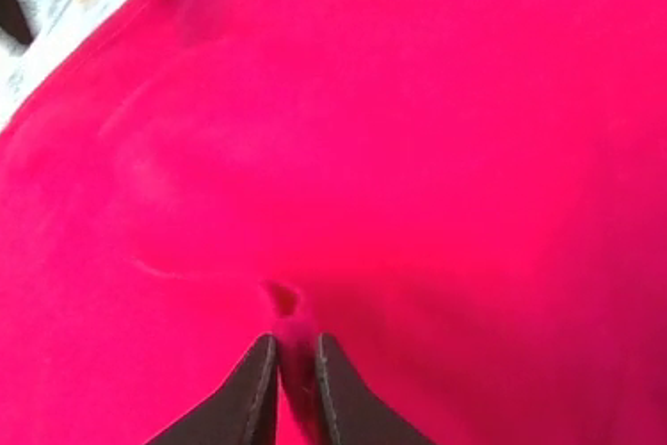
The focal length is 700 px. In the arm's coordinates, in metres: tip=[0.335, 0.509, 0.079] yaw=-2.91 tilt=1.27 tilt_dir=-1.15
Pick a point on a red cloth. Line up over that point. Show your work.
Red cloth: pixel (500, 107)
Where the gripper would land: (312, 355)
Gap right in the picture ≈ 0.038 m
Gap up in the picture ≈ 0.073 m
Picture right, in the arm's axes = (cos(yaw), sin(yaw)) = (cos(-2.91), sin(-2.91)) = (-0.973, -0.230)
Picture up, in the arm's axes = (-sin(yaw), cos(yaw)) = (0.230, -0.973)
Move = gap right × picture right + gap up × picture up = 0.038 × (-0.973, -0.230) + 0.073 × (0.230, -0.973) = (-0.020, -0.080) m
New position = tip + move = (0.335, 0.509) + (-0.020, -0.080) = (0.315, 0.429) m
Length of the move = √((-0.020)² + (-0.080)²) = 0.082 m
Lined up already (within 0.02 m)? 0.082 ≥ 0.02, so no
